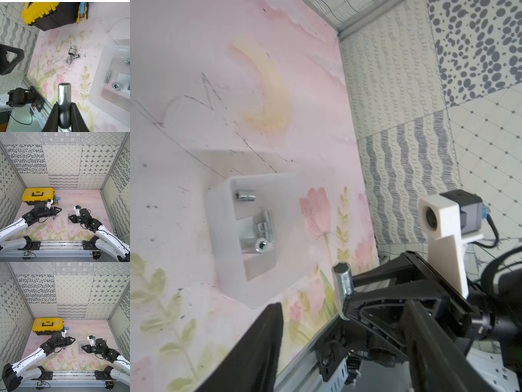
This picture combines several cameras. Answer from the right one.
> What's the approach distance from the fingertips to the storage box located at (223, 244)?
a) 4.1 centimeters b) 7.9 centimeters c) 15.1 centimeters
c
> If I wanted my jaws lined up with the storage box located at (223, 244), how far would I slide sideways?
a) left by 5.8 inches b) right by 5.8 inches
a
